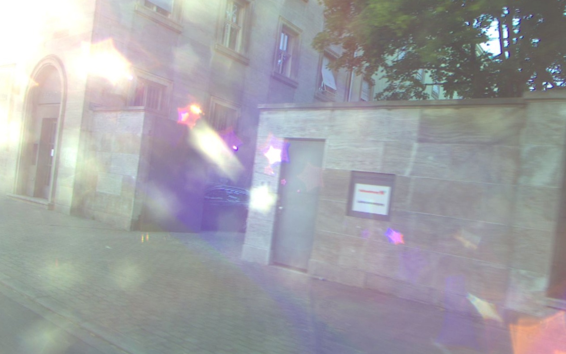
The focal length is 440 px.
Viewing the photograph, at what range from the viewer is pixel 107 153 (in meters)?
12.8

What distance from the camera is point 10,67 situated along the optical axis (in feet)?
54.5

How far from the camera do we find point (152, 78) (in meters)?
14.9

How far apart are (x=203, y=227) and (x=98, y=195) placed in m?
3.72

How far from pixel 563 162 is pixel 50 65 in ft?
48.4

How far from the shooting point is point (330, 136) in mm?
8156

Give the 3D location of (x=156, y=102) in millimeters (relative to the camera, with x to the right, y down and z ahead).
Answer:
(-4974, -2815, 18064)

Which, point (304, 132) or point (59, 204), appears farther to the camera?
point (59, 204)

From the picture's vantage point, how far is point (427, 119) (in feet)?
22.9

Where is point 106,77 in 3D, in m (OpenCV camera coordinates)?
(-5.21, -2.82, 13.70)

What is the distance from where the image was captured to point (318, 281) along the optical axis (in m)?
7.65

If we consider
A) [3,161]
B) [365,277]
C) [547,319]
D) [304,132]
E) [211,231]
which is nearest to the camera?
[547,319]

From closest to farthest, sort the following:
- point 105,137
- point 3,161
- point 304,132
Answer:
1. point 304,132
2. point 105,137
3. point 3,161

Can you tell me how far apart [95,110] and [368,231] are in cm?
945

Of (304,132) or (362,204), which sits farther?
(304,132)

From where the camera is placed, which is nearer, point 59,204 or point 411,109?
point 411,109

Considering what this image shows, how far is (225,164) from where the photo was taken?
1750cm

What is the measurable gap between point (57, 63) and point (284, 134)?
362 inches

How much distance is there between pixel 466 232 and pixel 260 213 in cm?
412

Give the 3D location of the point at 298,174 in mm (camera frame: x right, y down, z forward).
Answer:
(319, -36, 8611)

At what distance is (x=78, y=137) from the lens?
43.3 ft

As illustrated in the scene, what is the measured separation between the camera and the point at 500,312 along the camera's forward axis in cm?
593

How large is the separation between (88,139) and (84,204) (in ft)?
6.03
